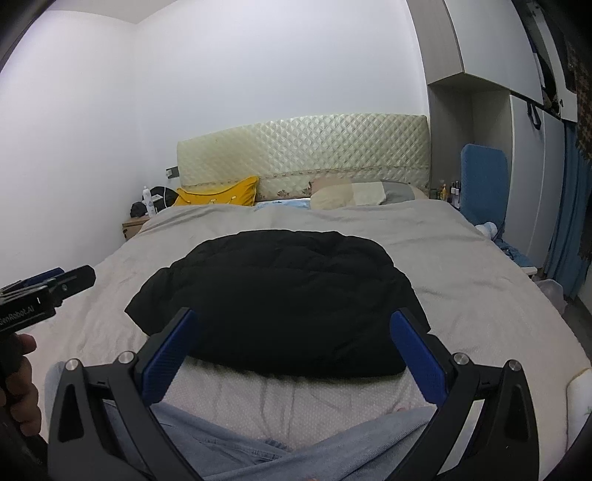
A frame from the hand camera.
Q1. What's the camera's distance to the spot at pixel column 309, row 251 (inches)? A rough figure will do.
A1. 17 inches

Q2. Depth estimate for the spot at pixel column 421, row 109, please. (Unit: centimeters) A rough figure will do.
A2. 114 centimeters

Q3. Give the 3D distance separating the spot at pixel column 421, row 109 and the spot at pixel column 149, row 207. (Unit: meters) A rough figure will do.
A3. 1.99 meters

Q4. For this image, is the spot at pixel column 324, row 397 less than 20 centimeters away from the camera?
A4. Nope

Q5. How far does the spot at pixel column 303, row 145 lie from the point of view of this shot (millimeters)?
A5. 1339 millimeters

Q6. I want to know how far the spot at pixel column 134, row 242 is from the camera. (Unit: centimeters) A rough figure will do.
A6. 104 centimeters

